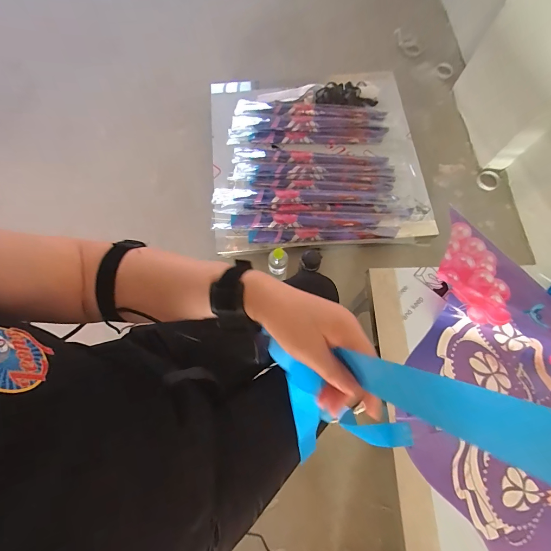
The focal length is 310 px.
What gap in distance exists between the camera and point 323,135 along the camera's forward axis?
3.915 feet

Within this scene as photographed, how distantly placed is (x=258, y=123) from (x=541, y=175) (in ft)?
3.424

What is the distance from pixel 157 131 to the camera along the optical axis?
4.691 feet

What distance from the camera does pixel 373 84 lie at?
4.037 feet

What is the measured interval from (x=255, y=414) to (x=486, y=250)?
596mm

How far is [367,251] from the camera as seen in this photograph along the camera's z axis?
1.131 m

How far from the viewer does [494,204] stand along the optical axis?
1209mm

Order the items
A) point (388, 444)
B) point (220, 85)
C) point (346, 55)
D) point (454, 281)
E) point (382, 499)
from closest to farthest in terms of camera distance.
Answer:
1. point (388, 444)
2. point (454, 281)
3. point (382, 499)
4. point (220, 85)
5. point (346, 55)

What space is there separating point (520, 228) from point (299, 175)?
87.0cm

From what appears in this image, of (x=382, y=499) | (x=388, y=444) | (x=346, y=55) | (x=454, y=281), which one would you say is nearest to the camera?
(x=388, y=444)

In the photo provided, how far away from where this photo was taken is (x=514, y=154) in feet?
3.873

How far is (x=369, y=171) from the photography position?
1.128 metres

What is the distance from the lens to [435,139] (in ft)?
4.417

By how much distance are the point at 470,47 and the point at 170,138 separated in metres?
1.445

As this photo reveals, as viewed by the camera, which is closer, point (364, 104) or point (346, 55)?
point (364, 104)

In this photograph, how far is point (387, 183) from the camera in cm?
111.2

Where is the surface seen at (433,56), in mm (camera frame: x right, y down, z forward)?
(757, -1048, 1476)

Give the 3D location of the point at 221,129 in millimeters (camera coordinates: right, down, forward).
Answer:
(-212, -574, 1209)

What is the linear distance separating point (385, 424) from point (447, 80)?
5.136ft

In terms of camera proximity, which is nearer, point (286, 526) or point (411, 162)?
point (286, 526)

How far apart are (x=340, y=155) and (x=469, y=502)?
3.481 feet

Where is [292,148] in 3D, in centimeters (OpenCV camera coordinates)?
(6.3, -48.3, 117.4)

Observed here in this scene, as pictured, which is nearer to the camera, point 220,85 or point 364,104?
point 364,104
